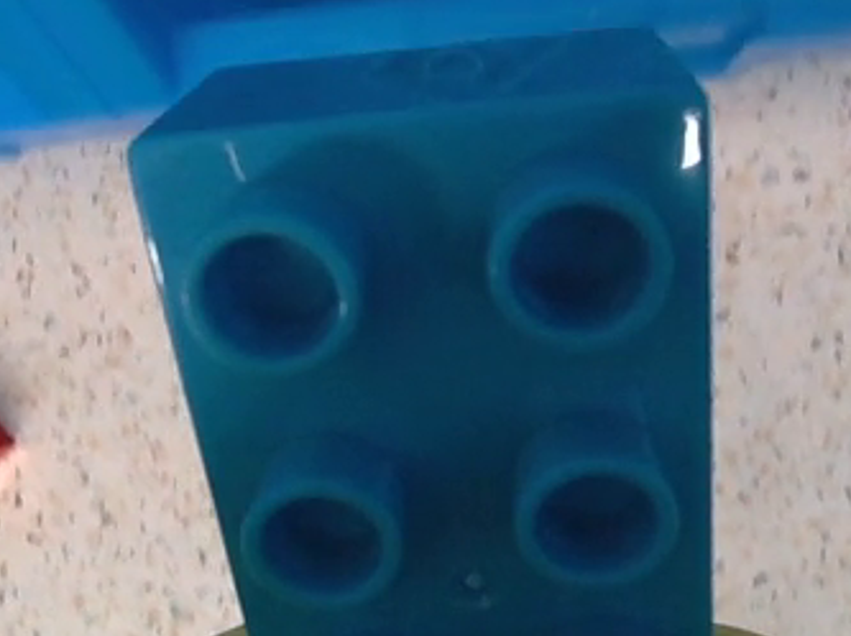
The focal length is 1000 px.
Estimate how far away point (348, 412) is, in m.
0.064
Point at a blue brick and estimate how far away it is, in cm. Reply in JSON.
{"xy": [430, 256], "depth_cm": 6.1}
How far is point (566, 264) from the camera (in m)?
0.062
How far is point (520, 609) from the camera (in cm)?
6.9
